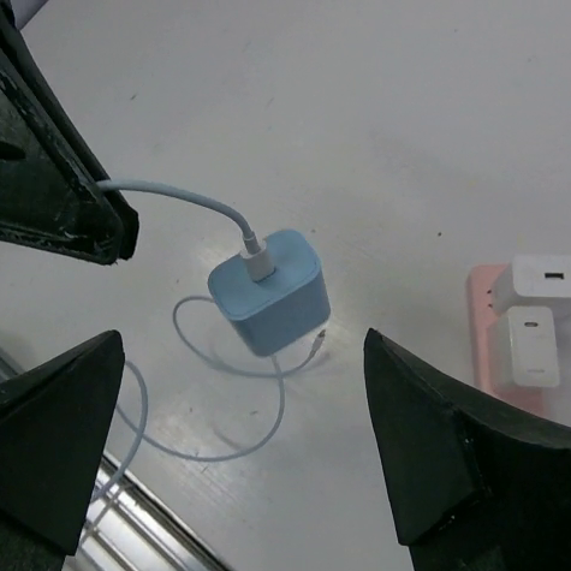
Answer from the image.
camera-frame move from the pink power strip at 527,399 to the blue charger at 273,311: 19.9cm to the left, 7.7cm up and 17.8cm back
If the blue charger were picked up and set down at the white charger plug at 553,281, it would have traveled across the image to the right.
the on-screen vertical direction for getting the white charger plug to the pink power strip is down
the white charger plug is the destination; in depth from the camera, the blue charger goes farther
